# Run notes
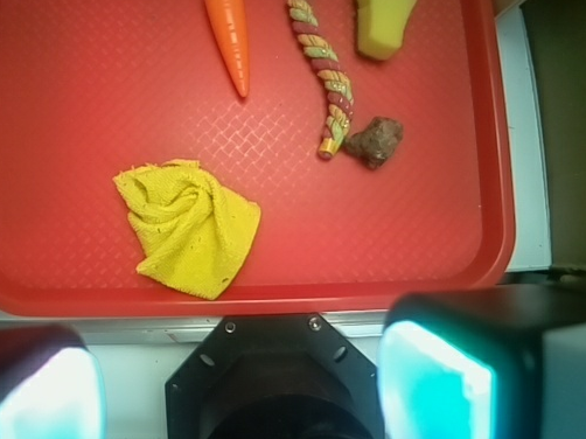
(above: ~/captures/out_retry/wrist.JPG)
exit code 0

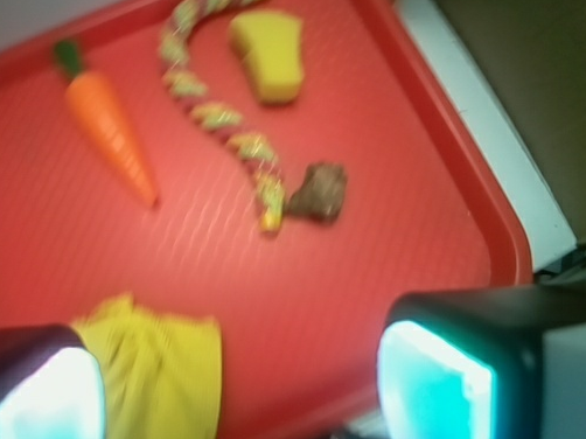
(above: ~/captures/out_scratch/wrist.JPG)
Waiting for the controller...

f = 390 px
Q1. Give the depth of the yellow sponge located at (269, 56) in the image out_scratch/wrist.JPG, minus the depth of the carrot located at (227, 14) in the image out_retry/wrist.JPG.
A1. -1.7 inches

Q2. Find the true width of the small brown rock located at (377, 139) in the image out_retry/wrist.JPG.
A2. roughly 1.1 inches

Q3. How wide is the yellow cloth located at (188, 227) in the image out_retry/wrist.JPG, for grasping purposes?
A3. roughly 4.0 inches

